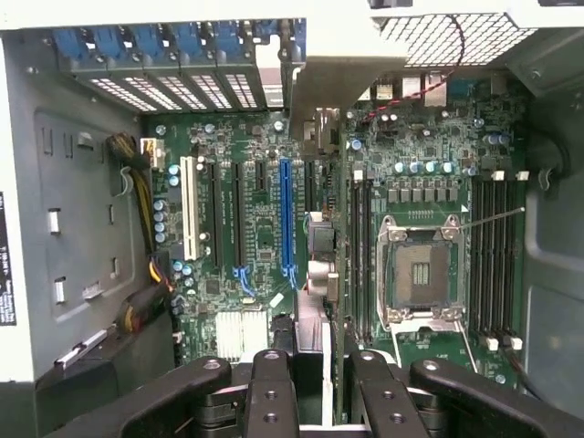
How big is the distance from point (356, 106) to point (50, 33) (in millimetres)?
214

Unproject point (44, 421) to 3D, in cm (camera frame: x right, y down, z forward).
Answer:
(-12.2, 9.8, 17.5)

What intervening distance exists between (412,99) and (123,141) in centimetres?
21.8

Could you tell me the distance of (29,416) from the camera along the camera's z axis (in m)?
0.172

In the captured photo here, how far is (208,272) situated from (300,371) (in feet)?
0.690

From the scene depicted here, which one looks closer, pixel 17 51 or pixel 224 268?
pixel 17 51

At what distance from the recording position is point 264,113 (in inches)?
11.94

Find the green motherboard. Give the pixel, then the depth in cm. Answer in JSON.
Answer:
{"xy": [260, 229], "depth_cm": 31.1}

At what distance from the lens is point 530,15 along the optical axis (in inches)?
6.62

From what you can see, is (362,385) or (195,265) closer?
(362,385)

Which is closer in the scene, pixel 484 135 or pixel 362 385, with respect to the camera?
pixel 362 385

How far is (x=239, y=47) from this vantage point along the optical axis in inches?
7.47

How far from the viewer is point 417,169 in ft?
0.981

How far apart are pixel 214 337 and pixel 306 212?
13.7 centimetres

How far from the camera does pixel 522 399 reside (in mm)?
87

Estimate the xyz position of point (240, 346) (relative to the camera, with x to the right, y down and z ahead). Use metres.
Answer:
(-0.044, 0.107, 0.313)

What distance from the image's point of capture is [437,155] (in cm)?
30.6

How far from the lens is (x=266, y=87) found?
0.781 feet

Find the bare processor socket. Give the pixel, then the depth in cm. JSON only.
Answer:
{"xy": [420, 275], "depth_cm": 31.3}

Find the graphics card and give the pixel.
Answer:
[317,265]
